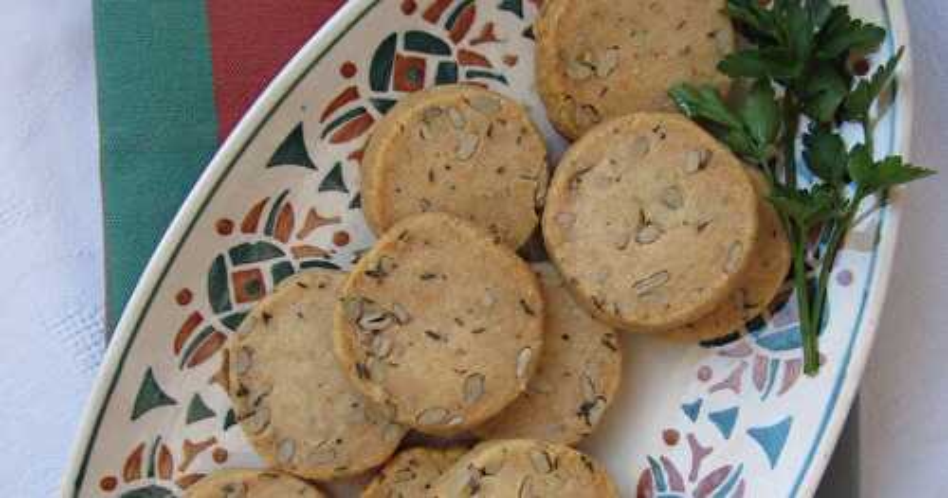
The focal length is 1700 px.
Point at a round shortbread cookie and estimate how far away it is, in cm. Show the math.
Pixel: (651, 222)
Edge pixels: (638, 114), (664, 330)
Span in the image = √((664 − 638)² + (330 − 114)²) = 218 px
True span ≈ 5.5 cm
Depth = focal length × true span / span in the image = 1700 × 5.5 / 218 = 42.9 cm
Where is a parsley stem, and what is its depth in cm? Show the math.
Pixel: (804, 303)
Edge pixels: (795, 224), (812, 375)
Span in the image = √((812 − 795)² + (375 − 224)²) = 152 px
True span ≈ 3.9 cm
Depth = focal length × true span / span in the image = 1700 × 3.9 / 152 = 43.6 cm
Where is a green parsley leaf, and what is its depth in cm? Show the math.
Pixel: (882, 171)
Edge pixels: (850, 167), (933, 173)
Span in the image = √((933 − 850)² + (173 − 167)²) = 83 px
True span ≈ 2.1 cm
Depth = focal length × true span / span in the image = 1700 × 2.1 / 83 = 43.0 cm
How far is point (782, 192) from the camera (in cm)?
42.8
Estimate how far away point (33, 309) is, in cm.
50.8
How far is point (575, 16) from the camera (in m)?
0.438
